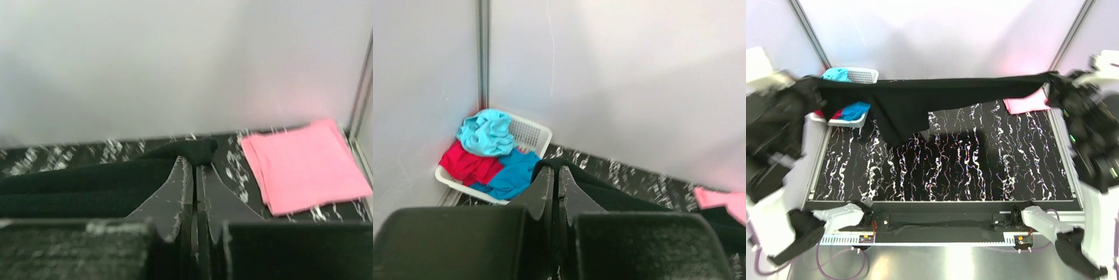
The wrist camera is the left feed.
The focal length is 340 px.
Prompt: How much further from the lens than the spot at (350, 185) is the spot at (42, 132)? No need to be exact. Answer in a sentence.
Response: From the viewpoint, the spot at (42, 132) is farther than the spot at (350, 185) by approximately 214 mm.

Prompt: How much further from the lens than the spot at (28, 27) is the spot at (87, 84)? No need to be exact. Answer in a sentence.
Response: From the viewpoint, the spot at (87, 84) is farther than the spot at (28, 27) by approximately 107 mm.

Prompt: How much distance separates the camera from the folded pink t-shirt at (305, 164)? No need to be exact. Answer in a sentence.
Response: In camera coordinates, the folded pink t-shirt at (305, 164) has a depth of 771 mm.

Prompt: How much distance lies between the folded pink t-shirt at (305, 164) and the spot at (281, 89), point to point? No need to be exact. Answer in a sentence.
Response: The actual distance between the folded pink t-shirt at (305, 164) and the spot at (281, 89) is close to 183 mm.

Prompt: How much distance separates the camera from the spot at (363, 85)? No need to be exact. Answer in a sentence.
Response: The depth at the spot at (363, 85) is 748 mm.

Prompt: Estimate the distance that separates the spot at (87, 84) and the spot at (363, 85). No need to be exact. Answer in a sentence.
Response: Taking depth into account, the spot at (87, 84) and the spot at (363, 85) are 643 mm apart.

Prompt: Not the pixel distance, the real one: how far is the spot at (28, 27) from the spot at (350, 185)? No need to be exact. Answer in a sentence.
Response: The straight-line distance between the spot at (28, 27) and the spot at (350, 185) is 760 mm.

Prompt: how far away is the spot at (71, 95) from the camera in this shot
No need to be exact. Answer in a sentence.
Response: The spot at (71, 95) lies at roughly 828 mm from the camera.

